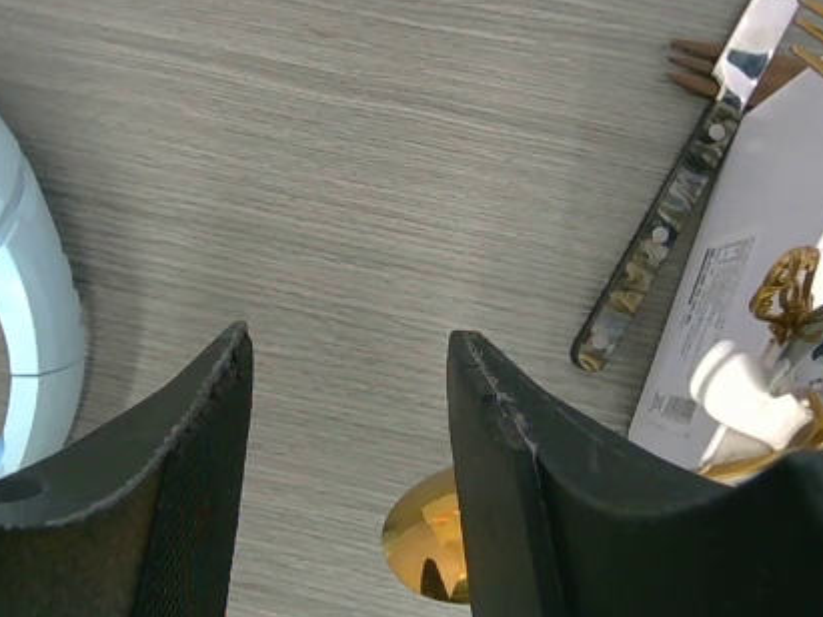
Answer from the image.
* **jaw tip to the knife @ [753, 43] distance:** 23.9 cm
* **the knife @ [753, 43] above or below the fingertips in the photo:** above
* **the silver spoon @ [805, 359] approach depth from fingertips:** 1.1 cm
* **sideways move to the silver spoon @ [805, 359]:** 10.0 cm right
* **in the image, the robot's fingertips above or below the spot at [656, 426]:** above
